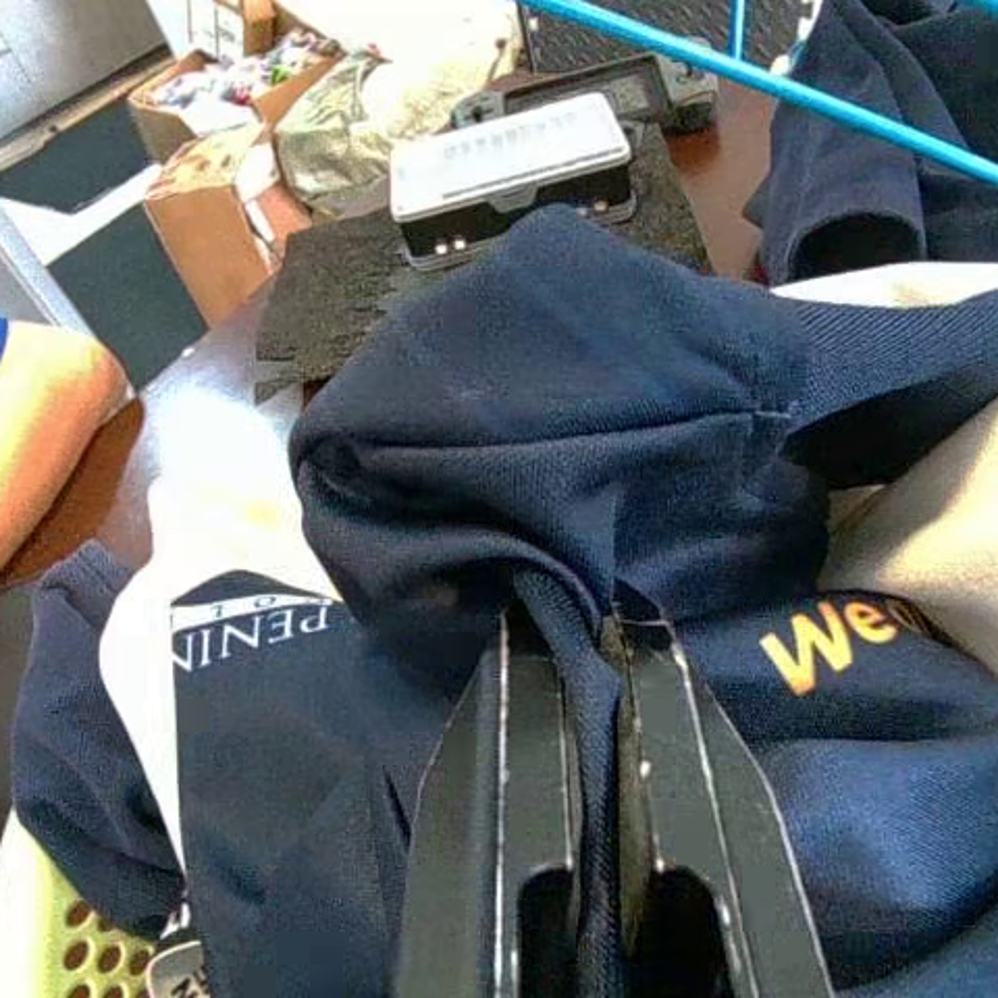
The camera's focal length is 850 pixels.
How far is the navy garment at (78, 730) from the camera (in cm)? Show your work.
Actual size ≈ 11.3 cm
Edges: (51, 571), (111, 919)
Size in pixels = √((111 − 51)² + (919 − 571)²) = 353 px
Depth = focal length × actual size / size in pixels = 850 × 11.3 / 353 = 27.2 cm
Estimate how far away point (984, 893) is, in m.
0.10
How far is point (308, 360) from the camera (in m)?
0.50
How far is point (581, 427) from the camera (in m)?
0.09
